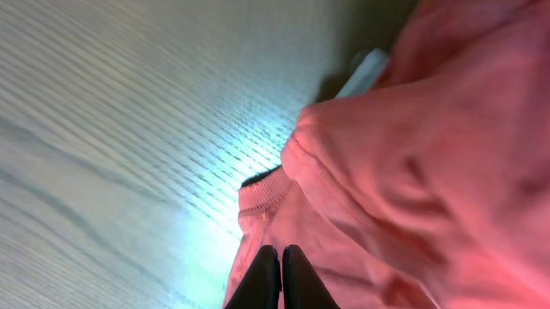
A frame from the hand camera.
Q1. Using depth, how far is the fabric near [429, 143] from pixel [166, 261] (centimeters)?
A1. 19 cm or so.

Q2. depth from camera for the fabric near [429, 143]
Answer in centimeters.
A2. Looks like 16 cm.

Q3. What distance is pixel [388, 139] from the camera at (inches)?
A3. It's roughly 6 in from the lens.

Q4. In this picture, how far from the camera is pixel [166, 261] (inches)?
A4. The depth is 9 in.

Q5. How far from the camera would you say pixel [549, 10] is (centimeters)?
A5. I'd estimate 13 cm.

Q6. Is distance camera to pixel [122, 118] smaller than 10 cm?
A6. No.

